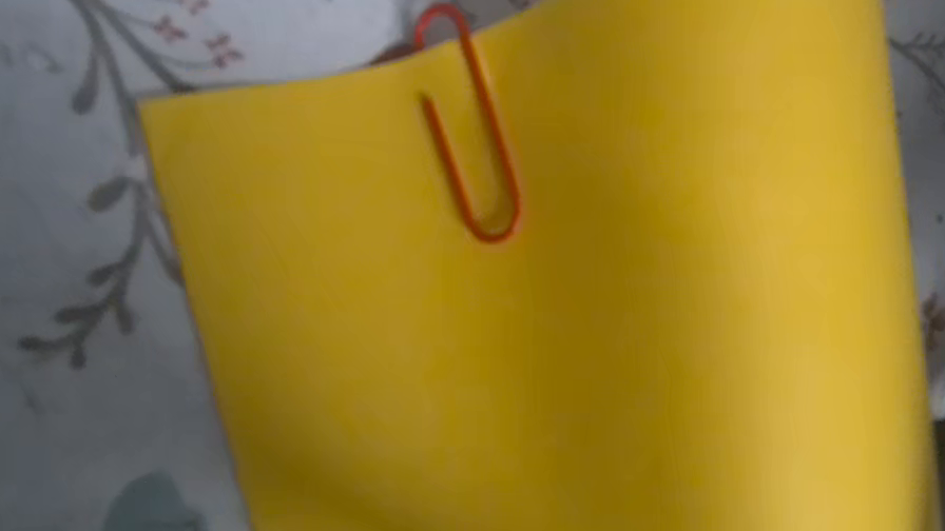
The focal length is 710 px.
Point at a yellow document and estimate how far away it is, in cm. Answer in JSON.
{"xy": [585, 438], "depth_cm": 9.3}
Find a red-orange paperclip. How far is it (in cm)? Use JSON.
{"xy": [445, 8], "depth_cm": 9.4}
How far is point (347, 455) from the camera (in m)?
0.092
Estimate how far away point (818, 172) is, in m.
0.083
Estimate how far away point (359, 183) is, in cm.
8.9
